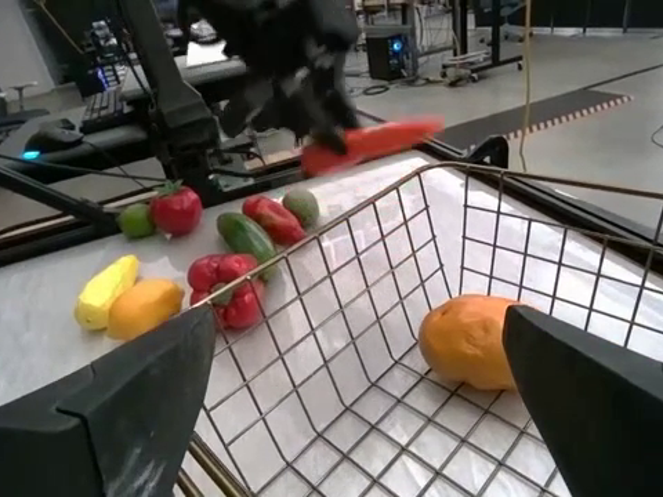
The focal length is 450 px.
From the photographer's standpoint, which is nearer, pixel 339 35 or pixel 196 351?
pixel 196 351

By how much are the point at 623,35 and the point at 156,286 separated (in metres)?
5.96

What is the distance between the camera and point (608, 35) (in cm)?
496.6

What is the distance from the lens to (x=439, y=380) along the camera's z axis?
1.085ft

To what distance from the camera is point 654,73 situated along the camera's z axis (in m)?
3.63

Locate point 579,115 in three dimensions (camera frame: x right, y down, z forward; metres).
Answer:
(1.704, -0.917, 3.118)

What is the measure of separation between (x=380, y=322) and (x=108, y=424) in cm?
34.5

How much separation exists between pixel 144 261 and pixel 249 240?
163 millimetres

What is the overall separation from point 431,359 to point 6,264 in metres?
0.61

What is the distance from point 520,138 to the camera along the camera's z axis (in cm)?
290.5

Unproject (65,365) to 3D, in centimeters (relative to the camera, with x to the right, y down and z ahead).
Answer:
(-25.0, 11.0, 41.0)

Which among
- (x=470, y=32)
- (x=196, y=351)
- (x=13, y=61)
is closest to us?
(x=196, y=351)

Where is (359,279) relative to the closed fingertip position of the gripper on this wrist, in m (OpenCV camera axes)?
(0.021, 0.013, 0.348)

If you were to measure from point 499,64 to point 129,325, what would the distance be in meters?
4.84

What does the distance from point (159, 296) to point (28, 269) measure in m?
0.32

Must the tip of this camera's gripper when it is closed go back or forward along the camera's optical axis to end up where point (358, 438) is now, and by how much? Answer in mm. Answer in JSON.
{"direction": "forward", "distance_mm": 190}

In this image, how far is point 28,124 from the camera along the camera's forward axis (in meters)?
1.07

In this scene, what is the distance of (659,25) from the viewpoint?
4.51m

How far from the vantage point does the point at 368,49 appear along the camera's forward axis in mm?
4731

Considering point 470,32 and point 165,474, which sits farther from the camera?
point 470,32

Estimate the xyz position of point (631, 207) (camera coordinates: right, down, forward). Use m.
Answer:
(1.358, -0.184, 2.053)

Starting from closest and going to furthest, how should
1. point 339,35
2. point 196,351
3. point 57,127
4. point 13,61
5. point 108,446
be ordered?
1. point 108,446
2. point 196,351
3. point 339,35
4. point 57,127
5. point 13,61

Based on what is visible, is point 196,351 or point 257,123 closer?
point 196,351

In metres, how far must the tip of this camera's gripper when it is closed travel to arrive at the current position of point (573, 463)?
0.05

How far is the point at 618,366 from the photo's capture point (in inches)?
2.92

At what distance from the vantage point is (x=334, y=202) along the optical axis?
0.62 meters

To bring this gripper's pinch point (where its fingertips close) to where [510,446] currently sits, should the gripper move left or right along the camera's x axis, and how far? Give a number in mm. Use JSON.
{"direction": "right", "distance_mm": 103}
